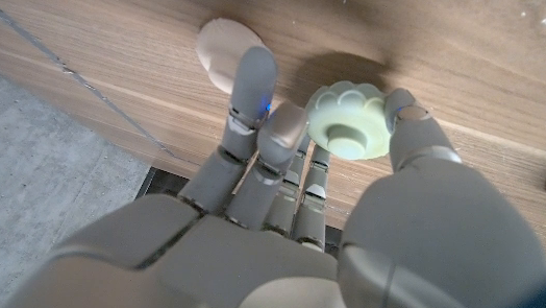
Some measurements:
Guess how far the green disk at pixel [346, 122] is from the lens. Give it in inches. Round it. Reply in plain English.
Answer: The green disk at pixel [346, 122] has a depth from the camera of 5 in.
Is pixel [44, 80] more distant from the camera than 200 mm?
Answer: yep
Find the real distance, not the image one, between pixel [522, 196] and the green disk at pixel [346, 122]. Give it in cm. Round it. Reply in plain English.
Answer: Straight-line distance, pixel [522, 196] to the green disk at pixel [346, 122]: 21 cm.
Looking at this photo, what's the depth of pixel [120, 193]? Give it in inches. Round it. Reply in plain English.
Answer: The distance between the lens and pixel [120, 193] is 30 in.
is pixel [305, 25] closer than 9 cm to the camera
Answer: nope
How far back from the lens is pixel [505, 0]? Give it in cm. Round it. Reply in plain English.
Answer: The estimated depth of pixel [505, 0] from the camera is 9 cm.
